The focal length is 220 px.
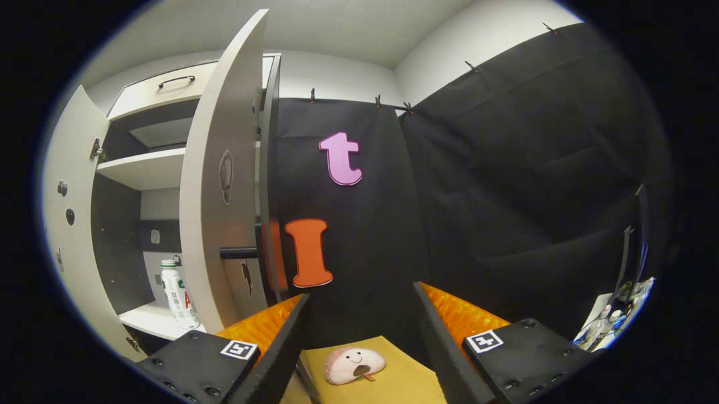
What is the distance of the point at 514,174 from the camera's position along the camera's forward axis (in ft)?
1.974

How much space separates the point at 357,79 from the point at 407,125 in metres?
1.080

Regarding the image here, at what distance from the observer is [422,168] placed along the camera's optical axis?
0.968m

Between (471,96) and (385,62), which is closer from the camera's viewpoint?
(471,96)

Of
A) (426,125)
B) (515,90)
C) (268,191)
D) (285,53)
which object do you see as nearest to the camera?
(268,191)

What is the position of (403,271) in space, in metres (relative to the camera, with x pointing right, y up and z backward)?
(0.192, -0.337, -0.862)

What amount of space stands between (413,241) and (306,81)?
165.2cm

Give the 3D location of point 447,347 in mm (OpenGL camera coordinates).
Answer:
(39, -72, -67)

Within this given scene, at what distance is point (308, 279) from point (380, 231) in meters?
0.365

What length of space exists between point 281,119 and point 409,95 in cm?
135.3

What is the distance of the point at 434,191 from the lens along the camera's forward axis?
911mm

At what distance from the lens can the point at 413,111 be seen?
1.093m

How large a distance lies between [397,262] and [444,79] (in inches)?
62.09

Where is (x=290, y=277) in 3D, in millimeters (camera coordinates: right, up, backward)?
(-260, -324, -734)

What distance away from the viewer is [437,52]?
136.3cm

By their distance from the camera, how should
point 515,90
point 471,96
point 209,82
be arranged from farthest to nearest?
point 471,96
point 515,90
point 209,82

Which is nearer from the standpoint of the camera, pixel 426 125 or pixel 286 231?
pixel 286 231

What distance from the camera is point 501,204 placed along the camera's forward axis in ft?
2.139

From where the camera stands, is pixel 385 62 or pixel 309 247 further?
pixel 385 62

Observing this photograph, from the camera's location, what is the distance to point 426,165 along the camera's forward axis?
3.146 feet

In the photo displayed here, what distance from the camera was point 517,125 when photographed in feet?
1.877

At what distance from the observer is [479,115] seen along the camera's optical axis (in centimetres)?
71.8

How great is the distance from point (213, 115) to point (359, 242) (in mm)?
784
